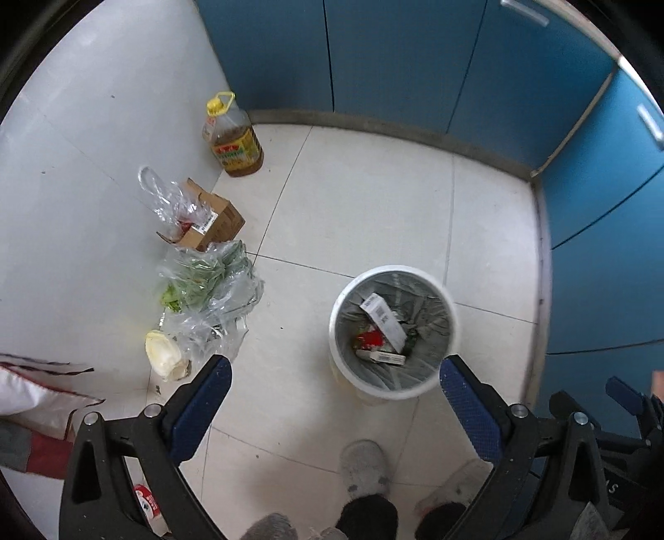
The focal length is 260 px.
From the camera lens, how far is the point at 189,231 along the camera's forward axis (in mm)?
660

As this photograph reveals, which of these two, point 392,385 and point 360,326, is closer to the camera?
point 392,385

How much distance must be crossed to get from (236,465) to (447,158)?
1311 millimetres

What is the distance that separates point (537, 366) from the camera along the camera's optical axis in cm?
57.2

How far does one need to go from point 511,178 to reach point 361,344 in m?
0.887

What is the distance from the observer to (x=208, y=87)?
0.608 m

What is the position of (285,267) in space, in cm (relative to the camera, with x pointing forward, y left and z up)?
(76.2, 15.7, 4.3)

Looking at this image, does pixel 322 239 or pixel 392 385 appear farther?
pixel 322 239

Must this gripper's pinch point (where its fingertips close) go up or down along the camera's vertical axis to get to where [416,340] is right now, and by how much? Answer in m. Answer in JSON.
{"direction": "down", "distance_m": 0.108}

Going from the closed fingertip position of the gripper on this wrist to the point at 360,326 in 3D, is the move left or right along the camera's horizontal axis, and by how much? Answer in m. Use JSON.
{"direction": "right", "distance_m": 0.058}

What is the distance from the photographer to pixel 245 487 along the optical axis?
0.586 metres

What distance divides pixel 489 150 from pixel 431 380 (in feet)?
2.742

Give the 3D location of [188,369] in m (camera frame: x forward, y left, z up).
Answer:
(0.685, 0.479, -0.280)

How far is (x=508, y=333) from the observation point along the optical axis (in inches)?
26.05

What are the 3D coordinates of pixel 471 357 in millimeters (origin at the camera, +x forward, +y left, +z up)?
(656, -396, -223)

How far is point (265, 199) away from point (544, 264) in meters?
0.998

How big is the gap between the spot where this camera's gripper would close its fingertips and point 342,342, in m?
0.396

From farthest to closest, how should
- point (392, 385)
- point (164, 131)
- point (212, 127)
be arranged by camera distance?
1. point (212, 127)
2. point (164, 131)
3. point (392, 385)

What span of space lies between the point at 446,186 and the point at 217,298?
32.61 inches

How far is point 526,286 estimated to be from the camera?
693 mm

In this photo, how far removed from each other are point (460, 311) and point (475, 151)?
23.82 inches

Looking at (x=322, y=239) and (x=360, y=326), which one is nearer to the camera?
(x=360, y=326)

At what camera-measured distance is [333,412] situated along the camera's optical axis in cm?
64.6

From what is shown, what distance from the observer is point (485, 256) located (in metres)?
0.729

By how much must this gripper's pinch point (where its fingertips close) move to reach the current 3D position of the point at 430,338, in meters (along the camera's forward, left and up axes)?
(0.392, -0.204, -0.088)

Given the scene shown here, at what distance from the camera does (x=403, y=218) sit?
0.778 metres

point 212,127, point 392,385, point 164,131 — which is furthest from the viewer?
point 212,127
